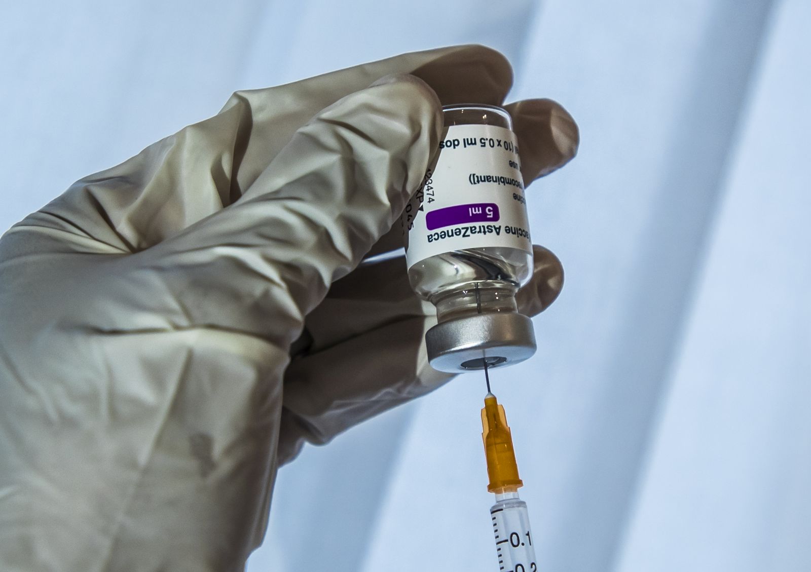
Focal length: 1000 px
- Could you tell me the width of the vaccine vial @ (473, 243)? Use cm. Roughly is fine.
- Probably around 2 cm.
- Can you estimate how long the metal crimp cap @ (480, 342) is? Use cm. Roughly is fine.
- close to 2 cm
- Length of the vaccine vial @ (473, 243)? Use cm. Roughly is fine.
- close to 5 cm
